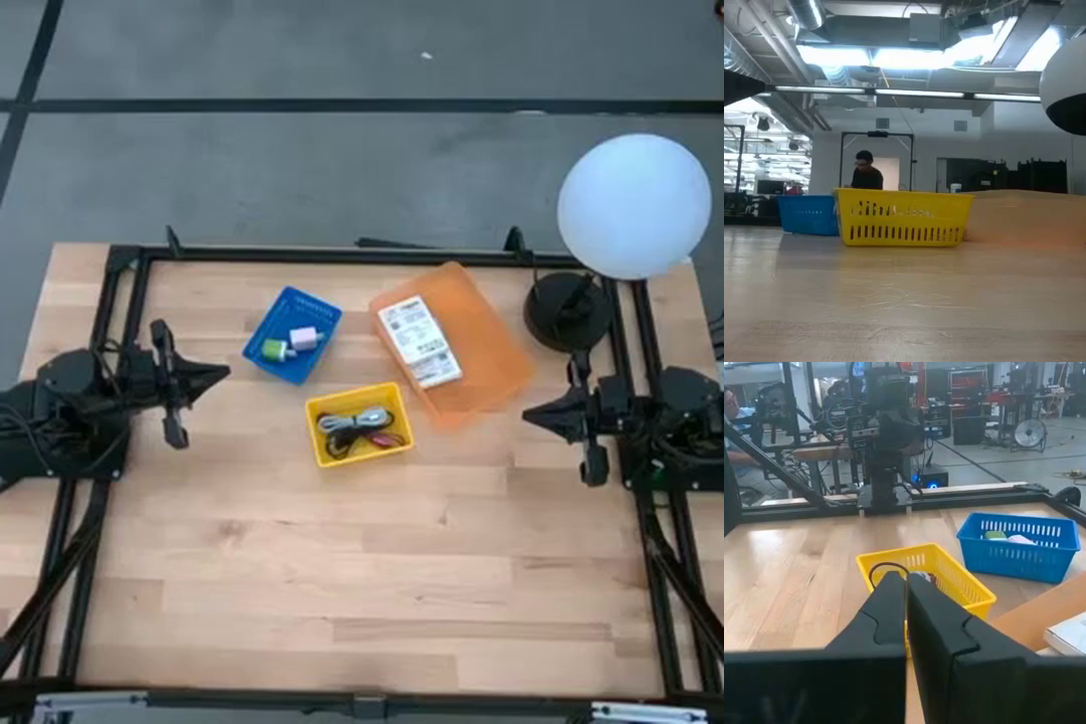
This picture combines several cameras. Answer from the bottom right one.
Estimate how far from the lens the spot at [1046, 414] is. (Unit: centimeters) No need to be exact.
~442 centimeters.

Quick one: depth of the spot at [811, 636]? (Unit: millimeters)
~363 millimeters.

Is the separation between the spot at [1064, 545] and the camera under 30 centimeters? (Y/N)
N.

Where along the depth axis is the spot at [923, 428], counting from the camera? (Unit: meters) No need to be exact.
~0.53 meters.

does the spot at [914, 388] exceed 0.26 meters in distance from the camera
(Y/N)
Y.

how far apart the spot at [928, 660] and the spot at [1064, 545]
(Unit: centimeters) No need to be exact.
~49 centimeters.

